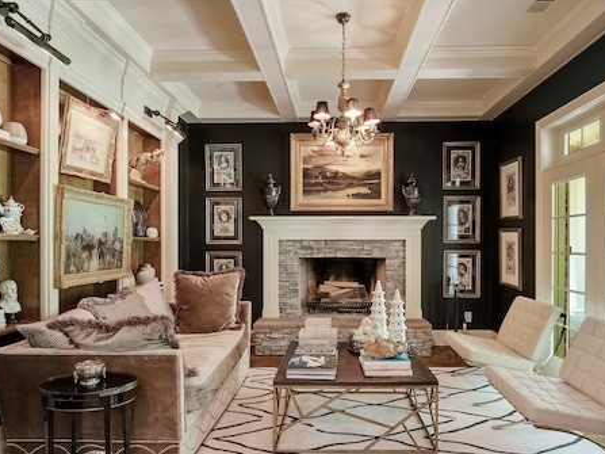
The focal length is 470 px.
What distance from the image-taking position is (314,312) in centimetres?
636

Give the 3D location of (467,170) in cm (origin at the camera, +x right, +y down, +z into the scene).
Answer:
(217, -74, 610)

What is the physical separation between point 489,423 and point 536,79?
3266 millimetres

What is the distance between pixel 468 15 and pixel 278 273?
3.76m

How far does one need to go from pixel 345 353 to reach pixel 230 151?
11.7ft

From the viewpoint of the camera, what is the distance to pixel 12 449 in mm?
2720

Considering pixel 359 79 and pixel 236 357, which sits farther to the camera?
pixel 359 79

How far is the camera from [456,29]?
3919 mm

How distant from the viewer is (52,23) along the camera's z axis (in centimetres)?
334

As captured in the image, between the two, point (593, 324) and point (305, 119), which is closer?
point (593, 324)

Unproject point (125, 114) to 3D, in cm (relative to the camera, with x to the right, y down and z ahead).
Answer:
(-164, -104, 455)

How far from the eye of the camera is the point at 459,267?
20.0 feet

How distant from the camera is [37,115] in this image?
332cm

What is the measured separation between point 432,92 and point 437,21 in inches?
87.5

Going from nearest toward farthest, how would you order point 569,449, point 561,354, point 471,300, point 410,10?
1. point 569,449
2. point 410,10
3. point 561,354
4. point 471,300

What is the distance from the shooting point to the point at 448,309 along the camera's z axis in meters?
6.10

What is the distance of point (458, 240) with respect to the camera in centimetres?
610

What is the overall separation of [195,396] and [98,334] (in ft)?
2.21

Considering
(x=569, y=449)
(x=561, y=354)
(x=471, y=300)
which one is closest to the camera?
(x=569, y=449)

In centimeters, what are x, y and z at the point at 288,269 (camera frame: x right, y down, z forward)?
(-17, 56, 623)

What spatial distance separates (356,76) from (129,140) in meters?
2.53

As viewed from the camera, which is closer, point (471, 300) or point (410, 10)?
point (410, 10)

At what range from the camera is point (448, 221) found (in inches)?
241
